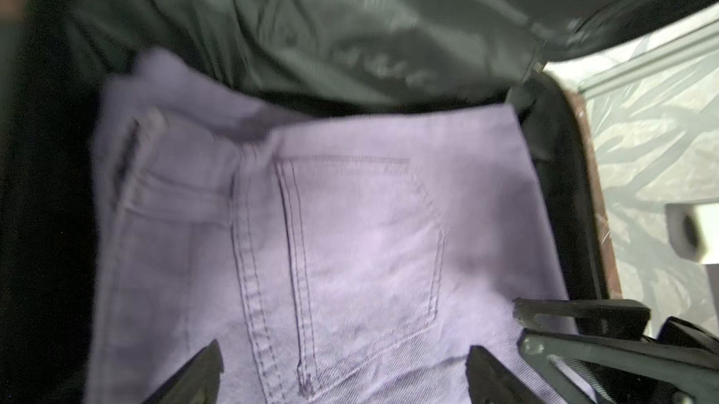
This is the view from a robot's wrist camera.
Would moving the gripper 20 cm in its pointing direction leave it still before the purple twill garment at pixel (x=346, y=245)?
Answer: No
